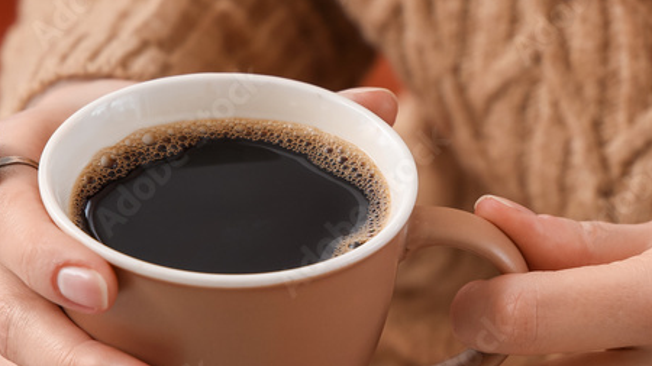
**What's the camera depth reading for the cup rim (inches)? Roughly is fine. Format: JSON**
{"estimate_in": 14}

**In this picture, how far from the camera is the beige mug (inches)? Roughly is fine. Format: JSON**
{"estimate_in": 14}

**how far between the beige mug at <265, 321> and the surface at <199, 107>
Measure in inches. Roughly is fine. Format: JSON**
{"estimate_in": 3}

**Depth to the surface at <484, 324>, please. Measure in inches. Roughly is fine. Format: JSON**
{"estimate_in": 15}

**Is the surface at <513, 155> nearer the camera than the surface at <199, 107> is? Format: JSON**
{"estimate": false}

